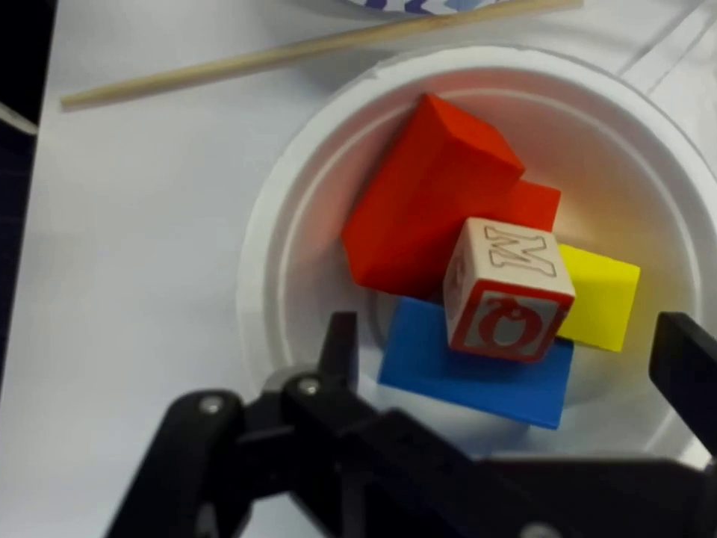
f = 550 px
range to the point at (568, 175): 20.0 cm
the bowl seen at (262, 285) distance from lens: 15.6 cm
depth reading for the red block seen at (429, 209): 17.0 cm
